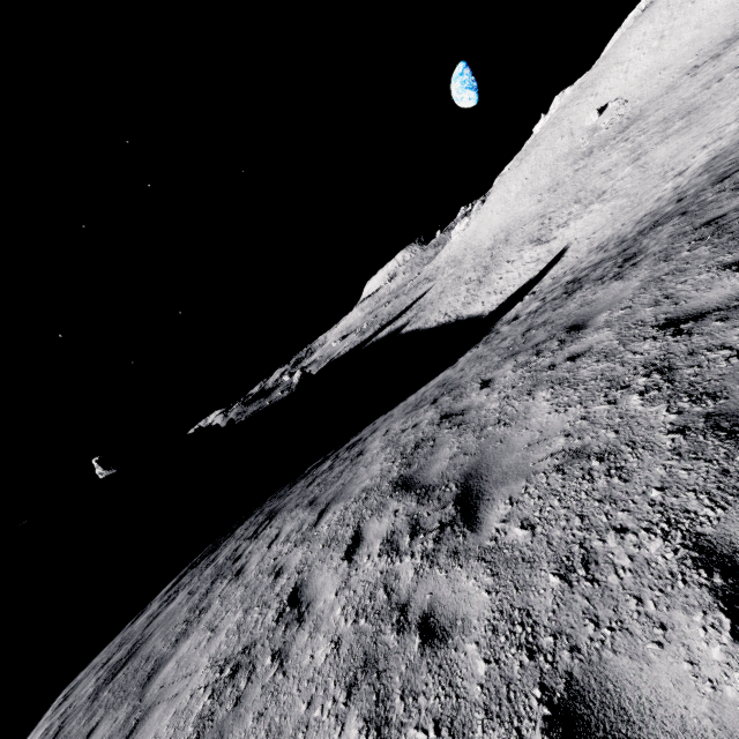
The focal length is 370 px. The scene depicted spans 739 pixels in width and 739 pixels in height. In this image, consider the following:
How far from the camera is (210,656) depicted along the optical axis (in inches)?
210

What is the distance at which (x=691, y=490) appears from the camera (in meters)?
2.33

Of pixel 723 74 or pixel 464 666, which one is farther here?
pixel 723 74

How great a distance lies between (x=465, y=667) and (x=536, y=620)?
56 centimetres

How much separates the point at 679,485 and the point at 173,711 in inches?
244

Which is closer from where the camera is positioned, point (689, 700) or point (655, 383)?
point (689, 700)

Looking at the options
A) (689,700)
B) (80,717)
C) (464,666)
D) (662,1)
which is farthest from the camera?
(662,1)

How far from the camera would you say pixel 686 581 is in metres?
1.96

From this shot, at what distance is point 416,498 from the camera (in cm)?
489

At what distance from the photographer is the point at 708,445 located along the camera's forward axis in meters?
2.51

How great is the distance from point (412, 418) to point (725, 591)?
314 inches

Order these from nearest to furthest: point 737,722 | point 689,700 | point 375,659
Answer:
point 737,722 < point 689,700 < point 375,659

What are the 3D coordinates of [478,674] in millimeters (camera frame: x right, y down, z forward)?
(685, 1916, 2318)

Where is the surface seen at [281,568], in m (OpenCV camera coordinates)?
(-1.51, 3.40, 6.31)

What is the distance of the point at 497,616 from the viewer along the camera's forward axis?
257 centimetres

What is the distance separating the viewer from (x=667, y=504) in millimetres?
2363

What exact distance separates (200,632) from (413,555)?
529 cm

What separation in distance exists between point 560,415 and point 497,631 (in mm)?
2477

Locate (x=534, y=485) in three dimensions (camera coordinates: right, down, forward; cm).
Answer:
(152, 107, 342)

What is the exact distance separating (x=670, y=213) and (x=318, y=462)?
15775 millimetres

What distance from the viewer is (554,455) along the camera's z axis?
141 inches

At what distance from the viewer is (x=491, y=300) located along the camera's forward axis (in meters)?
37.8

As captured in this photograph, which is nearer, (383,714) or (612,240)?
(383,714)
